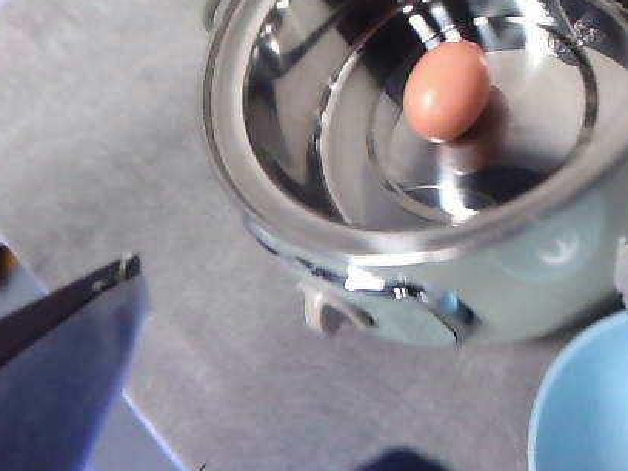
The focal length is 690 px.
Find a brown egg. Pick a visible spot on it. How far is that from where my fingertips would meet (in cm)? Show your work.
Where the fingertips would meet: pixel (390, 273), depth: about 13.4 cm
Brown egg: pixel (448, 86), depth: about 35.5 cm
Forward = object depth - fingertip depth = 35.5 - 13.4 = 22.1 cm
Right of the fingertips: about 3.0 cm
Down from the fingertips: about -5.3 cm
Straight-line distance = sqrt(forward^2 + right^2 + down^2) = sqrt(22.1^2 + 3.0^2 + (-5.3)^2) = 22.9 cm
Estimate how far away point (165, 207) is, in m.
0.51
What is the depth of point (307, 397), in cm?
39.3
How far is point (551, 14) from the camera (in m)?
0.39
